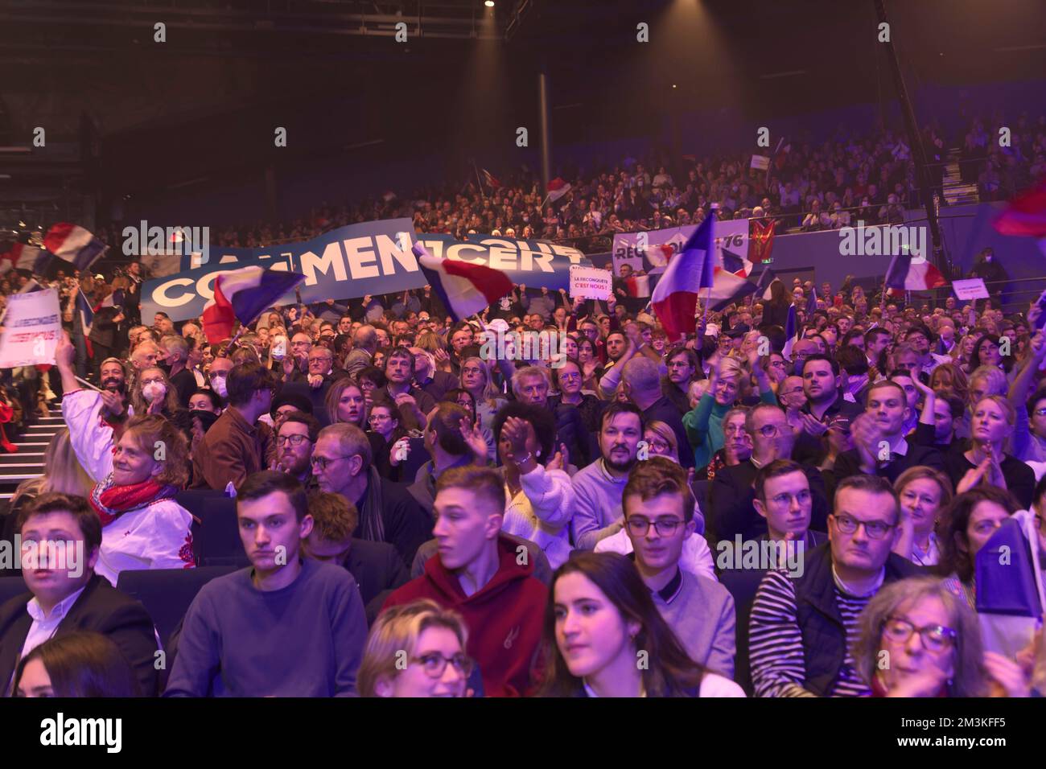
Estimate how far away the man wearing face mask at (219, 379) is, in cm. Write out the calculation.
Edge pixels: (226, 357), (218, 395)
True size ≈ 28.7 cm
Apparent size = √((226 - 218)² + (395 - 357)²) = 39 px
Focal length ≈ 1080 px
Distance = focal length · true size / apparent size = 1080 · 28.7 / 39 = 794.8 cm
